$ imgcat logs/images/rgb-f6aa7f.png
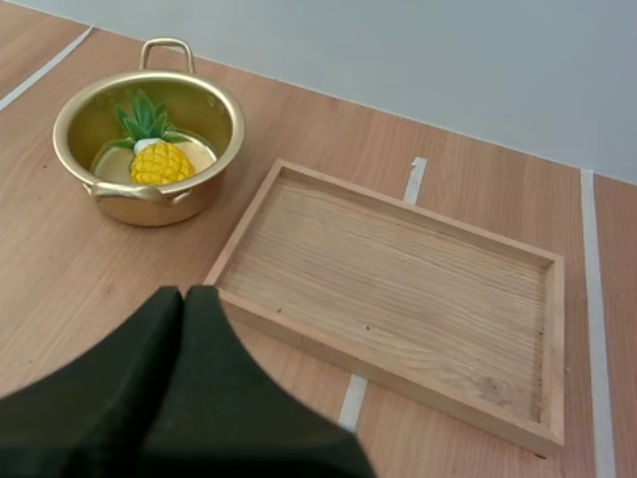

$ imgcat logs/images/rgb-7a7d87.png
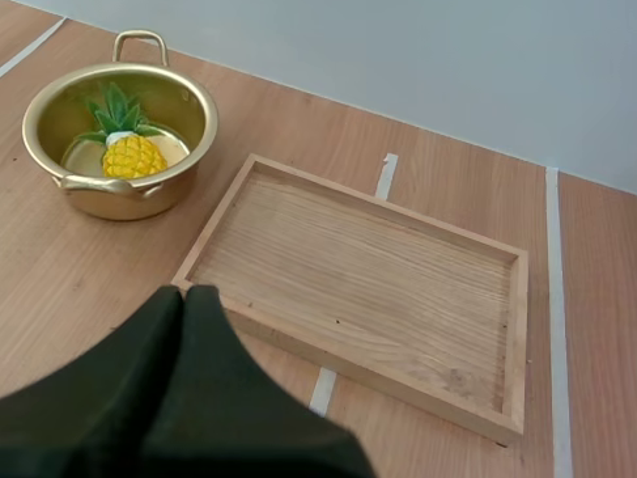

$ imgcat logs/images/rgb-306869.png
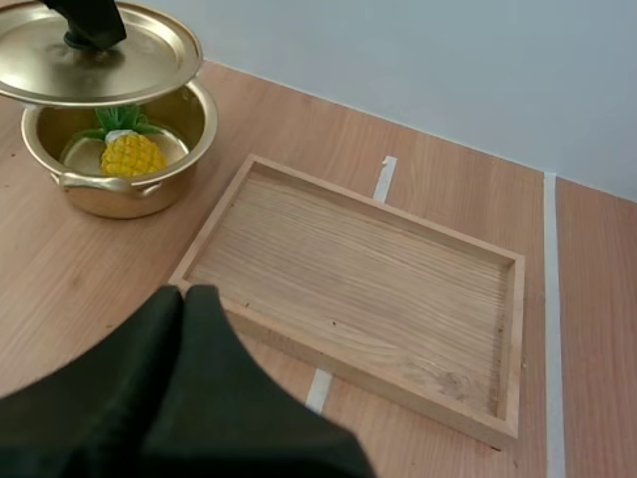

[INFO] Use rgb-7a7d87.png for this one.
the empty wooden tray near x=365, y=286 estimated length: 10.2 inches.
